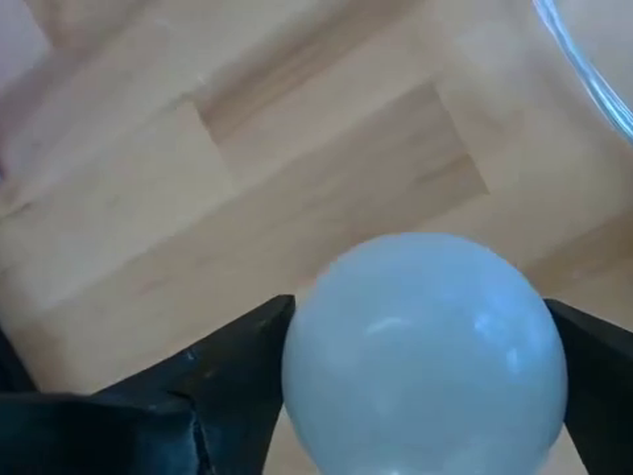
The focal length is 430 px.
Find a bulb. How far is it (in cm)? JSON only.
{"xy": [425, 370], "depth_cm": 7.4}
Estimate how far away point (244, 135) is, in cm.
16.6
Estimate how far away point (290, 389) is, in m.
0.082
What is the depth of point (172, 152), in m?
0.171
